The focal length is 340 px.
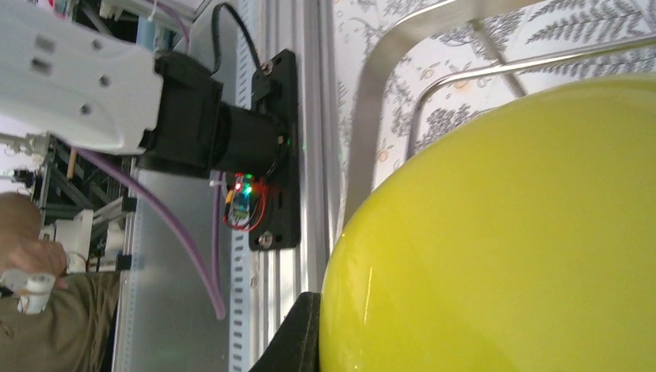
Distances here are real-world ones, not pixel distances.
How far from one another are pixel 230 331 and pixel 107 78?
0.281 meters

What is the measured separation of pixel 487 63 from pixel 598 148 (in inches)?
6.50

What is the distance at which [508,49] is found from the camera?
0.197 m

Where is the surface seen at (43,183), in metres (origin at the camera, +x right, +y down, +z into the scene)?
(-2.257, -0.018, 2.664)

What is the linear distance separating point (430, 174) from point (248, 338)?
0.319 m

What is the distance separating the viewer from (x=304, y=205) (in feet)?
0.993

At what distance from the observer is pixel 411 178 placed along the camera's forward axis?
8.0 cm

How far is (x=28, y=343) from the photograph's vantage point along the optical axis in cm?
85.1

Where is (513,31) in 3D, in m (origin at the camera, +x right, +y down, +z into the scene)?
(0.107, -0.089, 0.196)

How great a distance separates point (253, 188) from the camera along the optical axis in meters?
0.337

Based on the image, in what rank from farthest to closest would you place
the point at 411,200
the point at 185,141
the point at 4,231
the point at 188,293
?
1. the point at 4,231
2. the point at 188,293
3. the point at 185,141
4. the point at 411,200

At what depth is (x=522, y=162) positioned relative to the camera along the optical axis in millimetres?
67

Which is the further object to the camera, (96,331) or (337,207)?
(96,331)

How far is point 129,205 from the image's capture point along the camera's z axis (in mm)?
670

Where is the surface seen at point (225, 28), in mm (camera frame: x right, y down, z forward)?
(-145, -222, 482)

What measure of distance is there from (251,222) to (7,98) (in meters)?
0.212

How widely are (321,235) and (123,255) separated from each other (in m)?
0.524

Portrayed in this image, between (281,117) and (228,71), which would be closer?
(281,117)

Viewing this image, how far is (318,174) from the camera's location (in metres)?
0.302

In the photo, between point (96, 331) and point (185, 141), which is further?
point (96, 331)

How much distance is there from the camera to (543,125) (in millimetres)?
69

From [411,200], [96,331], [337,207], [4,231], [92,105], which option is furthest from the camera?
[96,331]

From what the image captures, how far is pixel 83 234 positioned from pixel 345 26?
2.796ft
